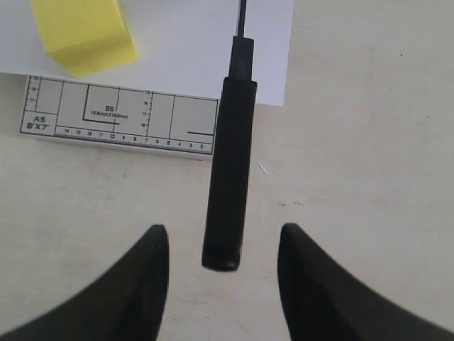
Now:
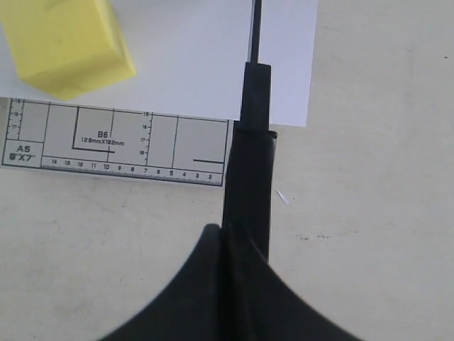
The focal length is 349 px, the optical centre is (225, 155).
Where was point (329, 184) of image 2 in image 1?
[303, 158]
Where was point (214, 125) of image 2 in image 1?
[205, 103]
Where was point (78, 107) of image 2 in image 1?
[88, 85]
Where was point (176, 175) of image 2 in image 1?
[172, 144]
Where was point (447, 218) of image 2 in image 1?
[403, 188]
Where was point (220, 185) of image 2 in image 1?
[210, 153]
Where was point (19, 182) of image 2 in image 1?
[31, 153]
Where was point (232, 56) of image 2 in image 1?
[222, 45]
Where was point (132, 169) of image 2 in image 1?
[134, 139]
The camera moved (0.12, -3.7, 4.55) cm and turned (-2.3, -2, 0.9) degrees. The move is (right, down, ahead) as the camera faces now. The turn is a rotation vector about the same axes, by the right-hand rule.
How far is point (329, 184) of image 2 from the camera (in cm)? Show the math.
Same point in image 1: (303, 158)
Lens distortion: small
Corrected for the turn = (303, 158) rotated by (2.3, 2, -0.9) degrees = (316, 143)
Shift in y = 143 - 184 = -41 px
Pixels from centre = 143 - 155 = -12 px
Depth = (focal length × move down - pixels from centre × move ahead) / shift = (349 × (-3.7) - (-12) × 4.55) / (-41) = (-1291.3 - (-54.6)) / (-41) = -1236.7 / (-41) = 30.2 cm
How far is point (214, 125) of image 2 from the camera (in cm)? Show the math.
Same point in image 1: (205, 103)
Lens distortion: small
Corrected for the turn = (205, 103) rotated by (2.3, 2, -0.9) degrees = (216, 89)
Shift in y = 89 - 125 = -36 px
Pixels from centre = 89 - 155 = -66 px
Depth = (focal length × move down - pixels from centre × move ahead) / shift = (349 × (-3.7) - (-66) × 4.55) / (-36) = (-1291.3 - (-300.3)) / (-36) = -991 / (-36) = 27.5 cm
